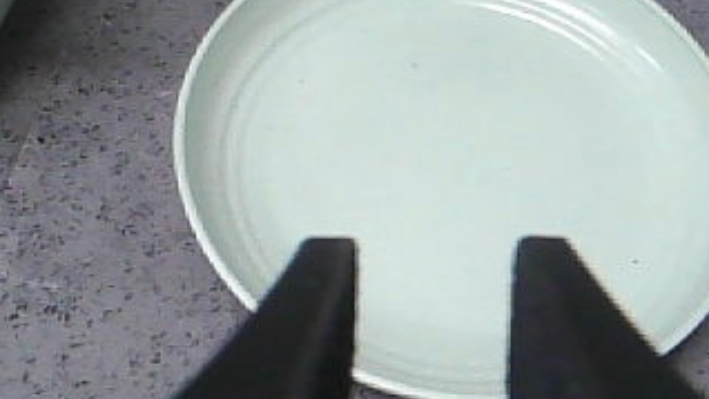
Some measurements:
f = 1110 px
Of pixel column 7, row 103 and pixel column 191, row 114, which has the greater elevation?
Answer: pixel column 191, row 114
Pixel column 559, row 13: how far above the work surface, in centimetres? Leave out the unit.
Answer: 2
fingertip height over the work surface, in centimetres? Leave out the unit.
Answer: 22
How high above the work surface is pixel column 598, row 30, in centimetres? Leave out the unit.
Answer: 2
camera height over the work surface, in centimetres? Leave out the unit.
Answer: 33
